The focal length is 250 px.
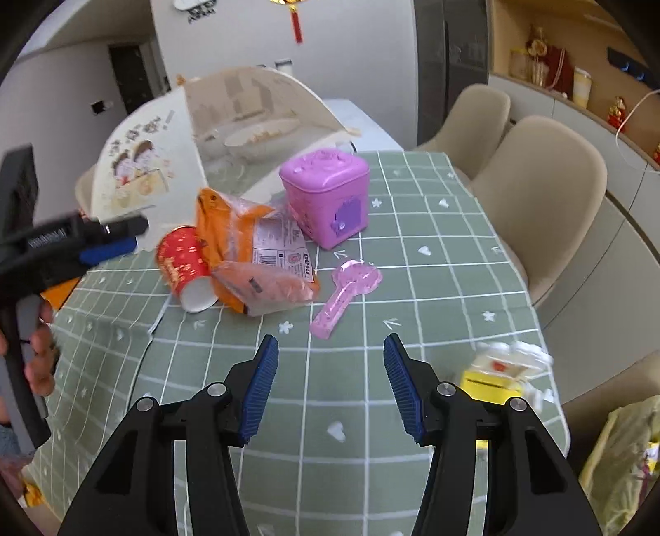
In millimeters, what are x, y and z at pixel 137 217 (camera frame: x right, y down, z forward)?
(-150, -47, 153)

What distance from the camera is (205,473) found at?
4.1 cm

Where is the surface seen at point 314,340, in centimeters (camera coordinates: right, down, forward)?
(-1.4, 5.6, 22.2)

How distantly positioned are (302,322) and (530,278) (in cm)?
71.6

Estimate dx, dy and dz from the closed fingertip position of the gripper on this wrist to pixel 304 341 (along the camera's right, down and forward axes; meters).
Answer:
(-0.024, 0.020, 0.093)

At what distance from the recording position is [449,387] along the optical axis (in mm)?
73

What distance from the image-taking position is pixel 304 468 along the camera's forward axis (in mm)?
151

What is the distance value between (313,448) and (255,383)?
0.402 ft

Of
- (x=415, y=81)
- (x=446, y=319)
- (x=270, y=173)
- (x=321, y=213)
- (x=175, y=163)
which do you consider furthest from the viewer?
(x=415, y=81)

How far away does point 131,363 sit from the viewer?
216 millimetres

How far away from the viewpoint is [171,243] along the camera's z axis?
24.4cm

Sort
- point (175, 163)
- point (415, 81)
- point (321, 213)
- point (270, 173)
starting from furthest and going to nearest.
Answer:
point (415, 81) → point (270, 173) → point (175, 163) → point (321, 213)

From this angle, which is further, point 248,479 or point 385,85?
point 385,85

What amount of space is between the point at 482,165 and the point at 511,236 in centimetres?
36.4

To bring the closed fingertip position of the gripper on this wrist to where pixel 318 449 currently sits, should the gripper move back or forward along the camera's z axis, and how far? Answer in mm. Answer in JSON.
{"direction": "forward", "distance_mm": 32}

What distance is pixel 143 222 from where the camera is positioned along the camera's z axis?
0.16 meters

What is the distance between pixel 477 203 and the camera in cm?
32.6

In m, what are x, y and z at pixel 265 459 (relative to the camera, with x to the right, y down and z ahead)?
(-0.051, 0.142, 0.157)

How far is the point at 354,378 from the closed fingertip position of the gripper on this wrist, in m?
0.08

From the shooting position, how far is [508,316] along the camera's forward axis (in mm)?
209

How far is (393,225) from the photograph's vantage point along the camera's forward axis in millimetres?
310

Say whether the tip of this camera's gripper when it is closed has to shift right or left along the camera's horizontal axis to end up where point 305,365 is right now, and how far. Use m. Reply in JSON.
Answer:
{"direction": "left", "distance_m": 0.022}

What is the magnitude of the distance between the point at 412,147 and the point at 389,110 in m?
0.38

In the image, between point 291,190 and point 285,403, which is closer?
point 285,403

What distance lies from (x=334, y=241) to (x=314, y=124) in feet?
1.25

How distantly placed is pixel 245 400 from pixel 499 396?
0.564 ft

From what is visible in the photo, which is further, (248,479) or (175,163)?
(175,163)
